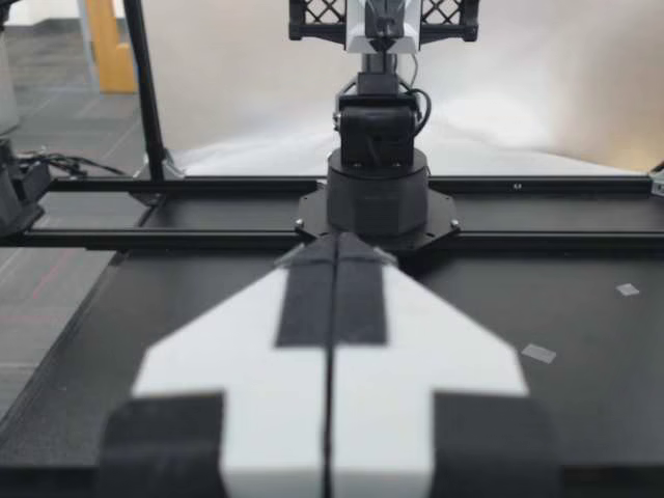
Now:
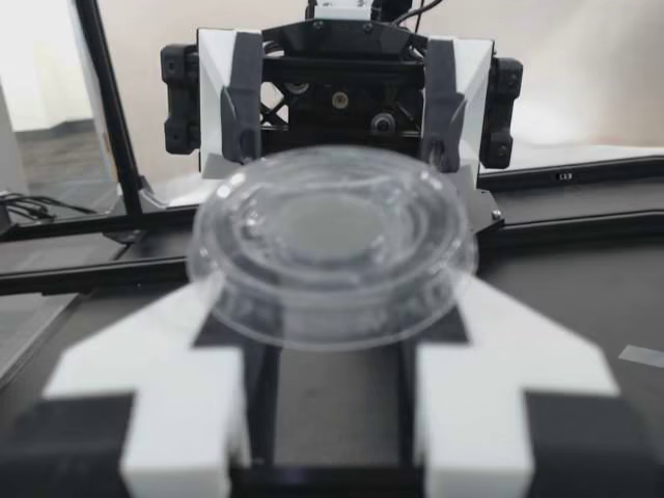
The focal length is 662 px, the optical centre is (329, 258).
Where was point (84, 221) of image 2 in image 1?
[113, 181]
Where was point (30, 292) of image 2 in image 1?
[76, 246]
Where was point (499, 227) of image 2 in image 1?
[455, 234]
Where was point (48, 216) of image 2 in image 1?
[80, 172]
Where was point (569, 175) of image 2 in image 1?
[519, 186]
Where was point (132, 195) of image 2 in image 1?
[156, 165]
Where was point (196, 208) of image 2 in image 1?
[211, 180]
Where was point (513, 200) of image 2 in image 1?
[470, 204]
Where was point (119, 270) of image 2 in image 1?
[153, 236]
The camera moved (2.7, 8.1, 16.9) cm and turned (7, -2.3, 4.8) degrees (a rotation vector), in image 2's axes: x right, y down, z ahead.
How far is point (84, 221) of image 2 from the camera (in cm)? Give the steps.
Match in image 1: (113, 181)
Lens distortion: small
Corrected for the turn = (113, 181) rotated by (-7, 2.3, -4.8) degrees = (141, 279)
Disparity in y = 279 - 221 = 58 px
Pixels from centre = 279 - 258 = 21 px
Depth = (focal length * move down - pixels from centre * move ahead) / disparity = (662 * 8.1 - 21 * 16.9) / 58 = (5362.2 - 354.9) / 58 = 5007.3 / 58 = 86.3 cm
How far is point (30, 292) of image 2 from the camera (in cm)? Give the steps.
Match in image 1: (76, 246)
Lens distortion: small
Corrected for the turn = (76, 246) rotated by (-7, 2.3, -4.8) degrees = (108, 347)
Disparity in x = 108 - 30 = 78 px
Pixels from centre = 108 - 329 = -221 px
Depth = (focal length * move right - pixels from centre * move ahead) / disparity = (662 * 2.7 - (-221) * 16.9) / 78 = (1787.4 - (-3734.9)) / 78 = 5522.3 / 78 = 70.8 cm
